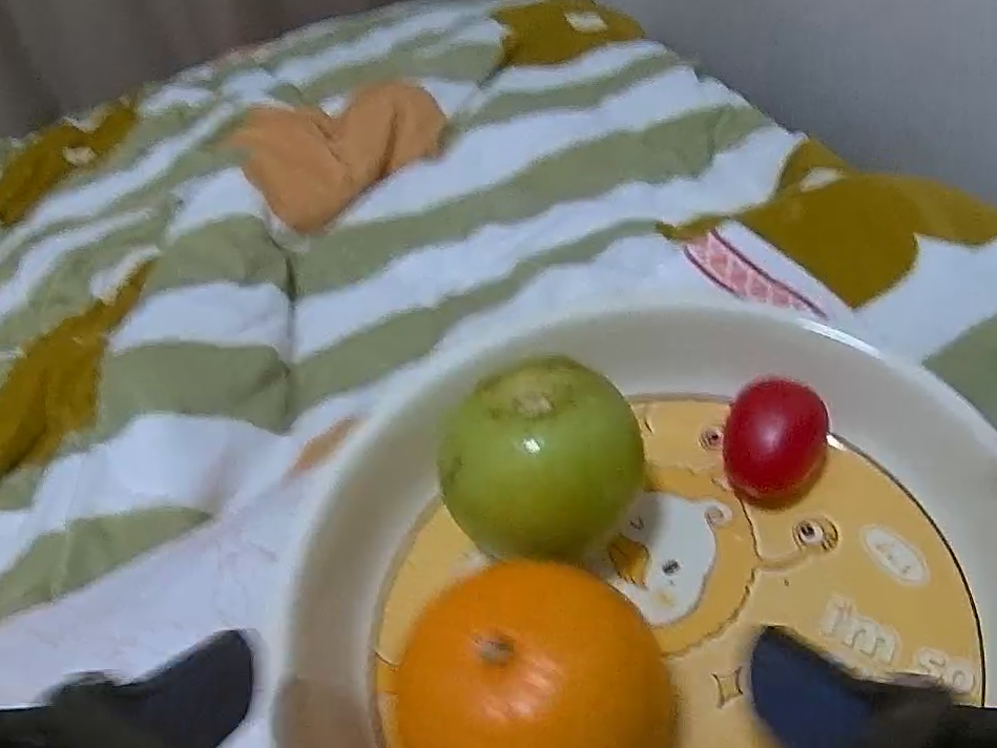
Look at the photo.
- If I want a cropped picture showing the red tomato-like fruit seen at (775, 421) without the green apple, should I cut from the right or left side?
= left
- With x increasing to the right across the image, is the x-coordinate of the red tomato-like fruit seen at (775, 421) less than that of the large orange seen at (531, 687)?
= no
